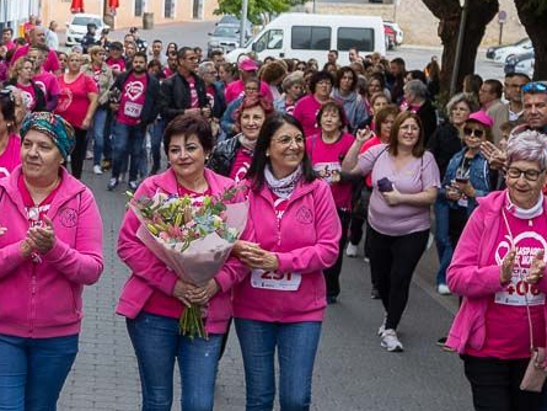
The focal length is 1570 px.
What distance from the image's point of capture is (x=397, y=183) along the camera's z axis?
1141cm

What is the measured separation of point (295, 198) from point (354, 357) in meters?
3.85

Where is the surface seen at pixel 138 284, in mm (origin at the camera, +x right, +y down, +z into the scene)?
(-618, 363, 7166)

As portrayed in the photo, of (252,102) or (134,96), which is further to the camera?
(134,96)

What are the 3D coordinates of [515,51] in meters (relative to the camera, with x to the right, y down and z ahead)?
(8.43, -5.39, 55.37)

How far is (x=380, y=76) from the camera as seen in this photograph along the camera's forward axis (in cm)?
1974

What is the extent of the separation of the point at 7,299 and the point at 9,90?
1.75 meters

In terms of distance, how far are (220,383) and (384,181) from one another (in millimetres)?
2241

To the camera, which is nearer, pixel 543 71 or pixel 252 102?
pixel 252 102

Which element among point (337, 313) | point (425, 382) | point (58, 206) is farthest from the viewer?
point (337, 313)

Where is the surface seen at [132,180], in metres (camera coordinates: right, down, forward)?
(-1.83, -0.33, 20.24)

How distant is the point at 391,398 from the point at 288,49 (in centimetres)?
2673

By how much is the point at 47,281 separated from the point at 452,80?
1728cm

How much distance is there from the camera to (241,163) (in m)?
9.54

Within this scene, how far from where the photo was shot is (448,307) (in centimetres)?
1359

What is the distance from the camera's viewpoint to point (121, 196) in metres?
19.4

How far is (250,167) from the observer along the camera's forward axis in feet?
25.5

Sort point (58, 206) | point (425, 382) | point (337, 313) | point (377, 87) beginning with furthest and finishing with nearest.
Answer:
1. point (377, 87)
2. point (337, 313)
3. point (425, 382)
4. point (58, 206)

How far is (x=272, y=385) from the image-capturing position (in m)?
7.51

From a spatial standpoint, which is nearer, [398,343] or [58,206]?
[58,206]

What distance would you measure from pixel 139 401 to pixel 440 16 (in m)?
15.8

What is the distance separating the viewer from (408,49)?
72.4 meters

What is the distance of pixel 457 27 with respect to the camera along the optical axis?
78.7 ft
